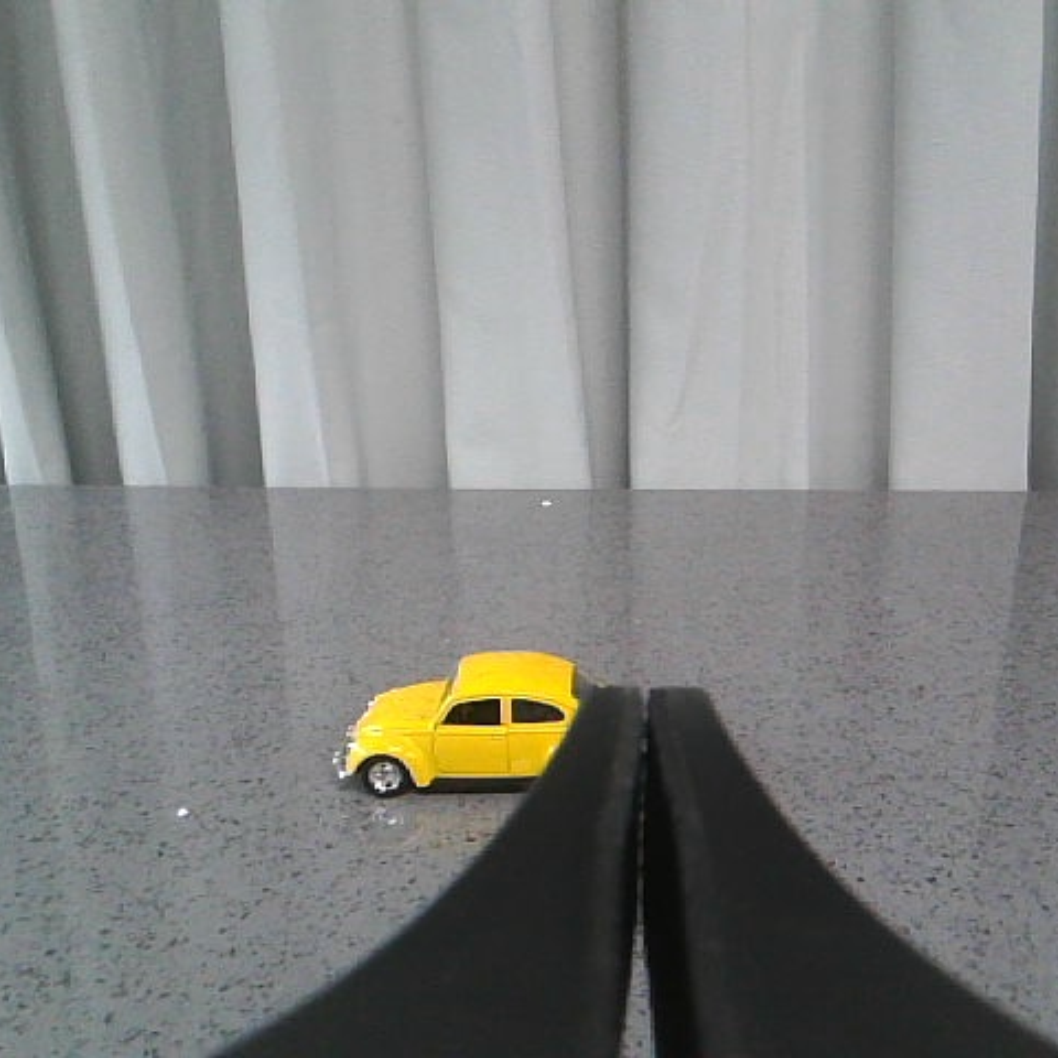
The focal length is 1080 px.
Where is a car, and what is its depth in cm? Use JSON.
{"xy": [490, 721], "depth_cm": 37.9}
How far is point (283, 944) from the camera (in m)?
0.307
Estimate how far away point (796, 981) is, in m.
0.064
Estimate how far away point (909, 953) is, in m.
0.069
